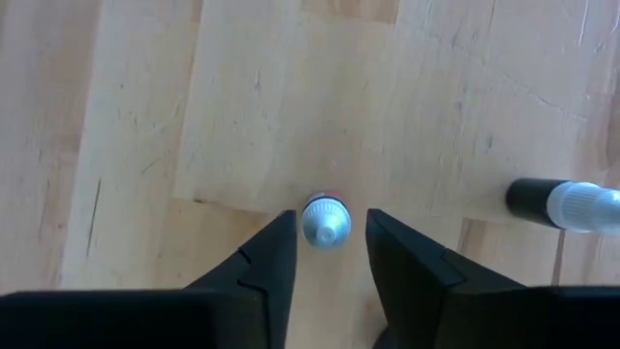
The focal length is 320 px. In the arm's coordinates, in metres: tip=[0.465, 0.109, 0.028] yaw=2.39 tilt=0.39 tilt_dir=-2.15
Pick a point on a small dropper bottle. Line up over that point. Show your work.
Small dropper bottle: pixel (324, 221)
Spot straight below the gripper: (337, 226)
Offset right in the picture ≈ -0.005 m
Offset up in the picture ≈ 0.002 m
Picture right, in the arm's axes = (cos(yaw), sin(yaw)) = (cos(2.39), sin(2.39)) = (-0.731, 0.683)
Picture up, in the arm's axes = (-sin(yaw), cos(yaw)) = (-0.683, -0.731)
Move = offset right × picture right + offset up × picture up = -0.005 × (-0.731, 0.683) + 0.002 × (-0.683, -0.731) = (0.002, -0.005) m
Target = tip + move = (0.465, 0.109) + (0.002, -0.005) = (0.467, 0.104) m
Distance to move = √(0.002² + (-0.005)²) = 0.005 m
Lined up before moving (within 0.02 m)? 0.005 < 0.02, so yes
